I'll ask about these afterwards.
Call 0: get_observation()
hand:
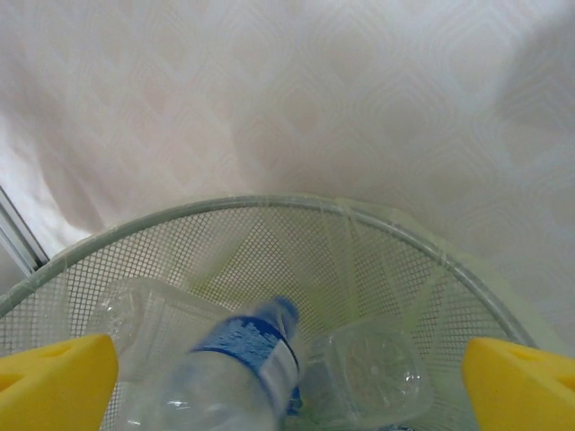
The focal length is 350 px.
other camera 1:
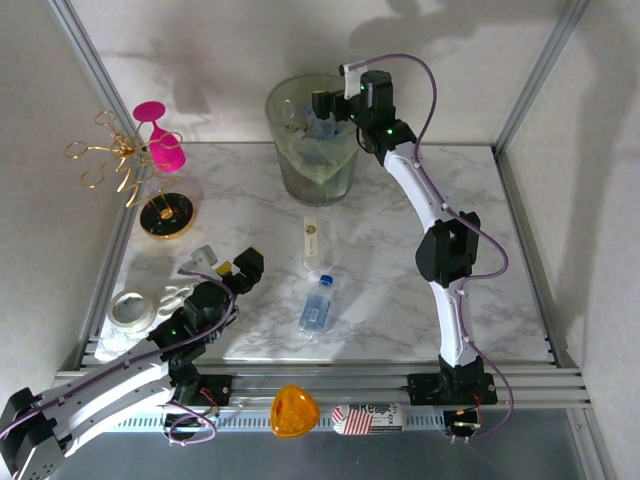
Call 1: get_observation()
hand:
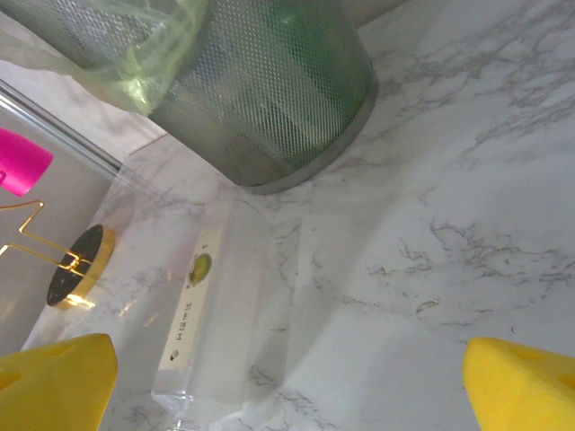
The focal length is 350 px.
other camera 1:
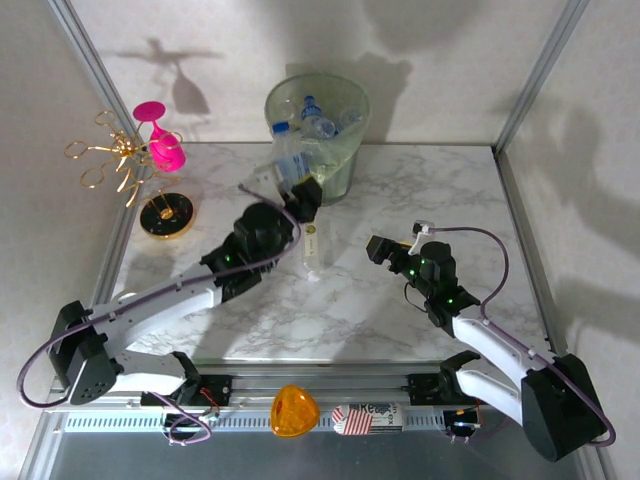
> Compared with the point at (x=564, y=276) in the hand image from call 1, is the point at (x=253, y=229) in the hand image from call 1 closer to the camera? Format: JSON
{"answer": false}
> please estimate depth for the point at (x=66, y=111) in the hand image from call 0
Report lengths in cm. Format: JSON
{"answer_cm": 34.9}
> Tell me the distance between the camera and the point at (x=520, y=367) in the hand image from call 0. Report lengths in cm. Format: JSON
{"answer_cm": 7.3}
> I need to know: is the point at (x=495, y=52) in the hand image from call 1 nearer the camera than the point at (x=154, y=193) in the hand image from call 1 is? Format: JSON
{"answer": true}
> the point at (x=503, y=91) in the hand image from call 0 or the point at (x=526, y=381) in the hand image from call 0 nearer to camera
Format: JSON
{"answer": "point at (x=526, y=381) in the hand image from call 0"}
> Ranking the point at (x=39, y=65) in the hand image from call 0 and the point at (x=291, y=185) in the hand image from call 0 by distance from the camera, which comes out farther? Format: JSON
{"answer": "point at (x=39, y=65) in the hand image from call 0"}
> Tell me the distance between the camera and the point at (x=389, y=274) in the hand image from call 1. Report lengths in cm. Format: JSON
{"answer_cm": 25.3}
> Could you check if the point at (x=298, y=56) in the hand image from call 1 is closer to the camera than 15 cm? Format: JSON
{"answer": false}
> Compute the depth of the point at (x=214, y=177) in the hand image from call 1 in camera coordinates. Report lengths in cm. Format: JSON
{"answer_cm": 50.0}
